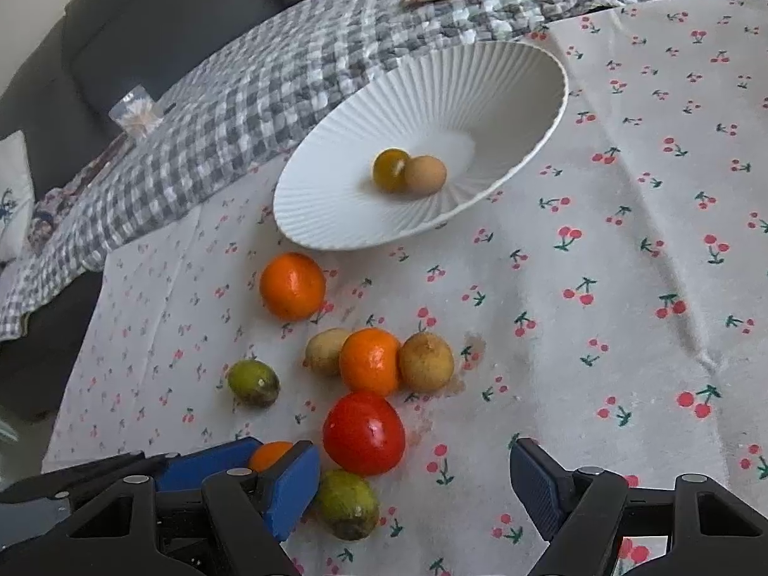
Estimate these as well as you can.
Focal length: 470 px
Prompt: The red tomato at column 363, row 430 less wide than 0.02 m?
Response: no

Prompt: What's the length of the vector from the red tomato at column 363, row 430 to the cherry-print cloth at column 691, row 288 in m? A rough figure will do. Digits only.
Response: 0.16

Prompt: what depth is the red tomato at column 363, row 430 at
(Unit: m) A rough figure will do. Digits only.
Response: 0.20

